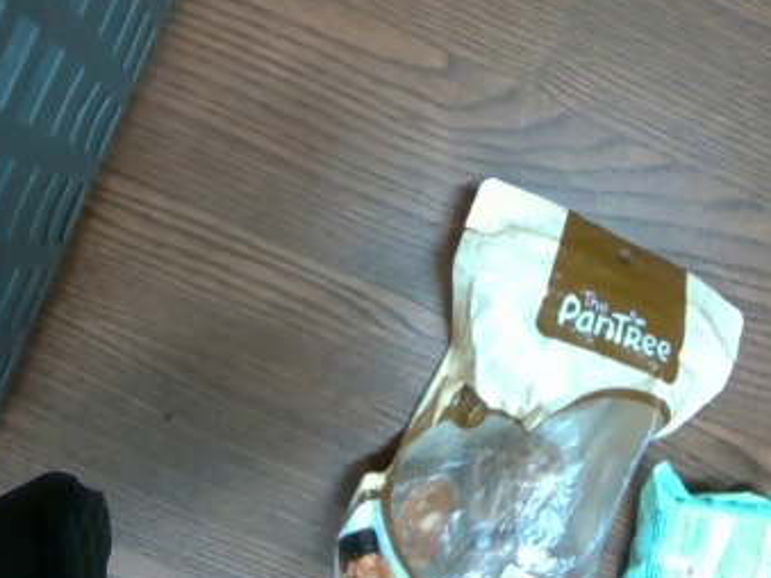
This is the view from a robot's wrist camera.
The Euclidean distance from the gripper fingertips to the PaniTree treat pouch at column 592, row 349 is 24.5 cm.
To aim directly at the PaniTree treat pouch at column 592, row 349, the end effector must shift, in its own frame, down.
